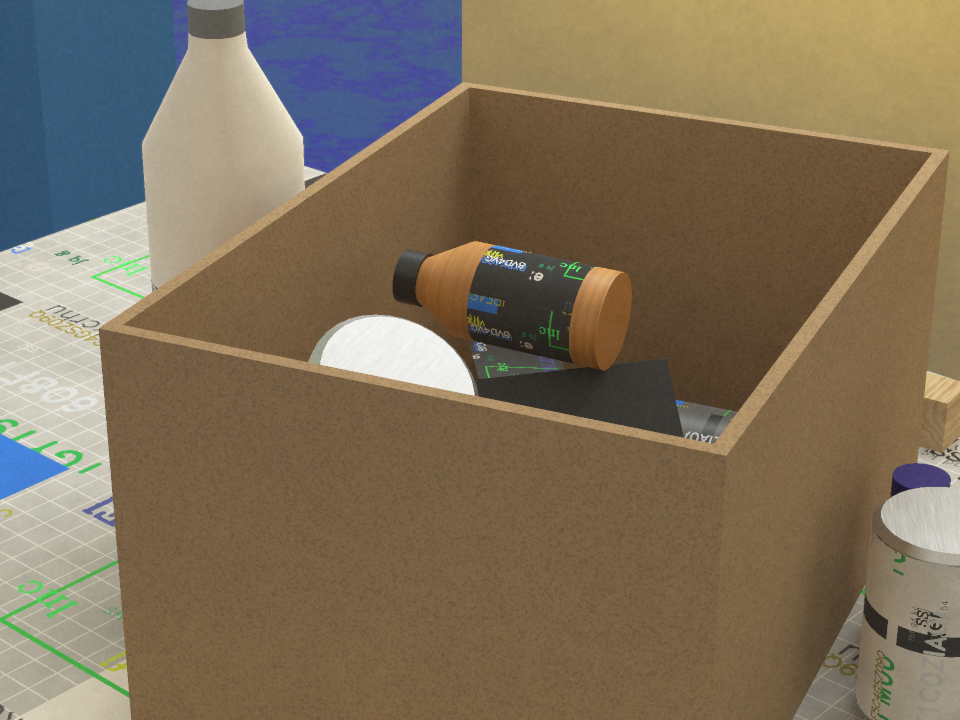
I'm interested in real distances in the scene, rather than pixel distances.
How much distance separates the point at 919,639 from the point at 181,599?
356mm

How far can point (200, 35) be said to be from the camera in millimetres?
1112

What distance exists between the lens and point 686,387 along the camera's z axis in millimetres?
1299

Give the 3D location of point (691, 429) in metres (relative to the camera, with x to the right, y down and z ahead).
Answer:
(0.120, 0.039, 1.187)

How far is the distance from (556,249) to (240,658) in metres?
0.397

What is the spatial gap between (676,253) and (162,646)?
419mm

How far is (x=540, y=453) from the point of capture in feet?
2.903

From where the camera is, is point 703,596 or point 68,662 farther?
point 68,662

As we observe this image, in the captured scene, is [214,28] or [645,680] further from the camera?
[214,28]

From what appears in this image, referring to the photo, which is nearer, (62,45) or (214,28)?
(214,28)

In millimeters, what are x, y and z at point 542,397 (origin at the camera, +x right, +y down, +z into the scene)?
(33, 20, 1111)

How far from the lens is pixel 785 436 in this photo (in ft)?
3.073

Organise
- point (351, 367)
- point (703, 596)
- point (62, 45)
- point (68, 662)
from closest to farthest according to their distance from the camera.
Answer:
point (703, 596)
point (351, 367)
point (68, 662)
point (62, 45)

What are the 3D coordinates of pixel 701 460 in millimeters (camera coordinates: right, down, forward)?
(90, 41, 854)

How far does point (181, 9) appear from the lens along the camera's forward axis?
15.043ft

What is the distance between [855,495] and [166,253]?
0.393 metres

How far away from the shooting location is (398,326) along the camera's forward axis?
101.1cm

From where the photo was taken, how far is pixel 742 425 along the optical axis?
872mm

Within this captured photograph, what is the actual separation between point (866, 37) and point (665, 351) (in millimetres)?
495

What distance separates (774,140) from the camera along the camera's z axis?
3.971 ft

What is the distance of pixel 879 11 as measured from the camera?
1.659m

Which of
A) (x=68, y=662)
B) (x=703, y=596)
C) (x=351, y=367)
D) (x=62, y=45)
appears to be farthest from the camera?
(x=62, y=45)

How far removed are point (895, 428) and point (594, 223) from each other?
22.8 centimetres
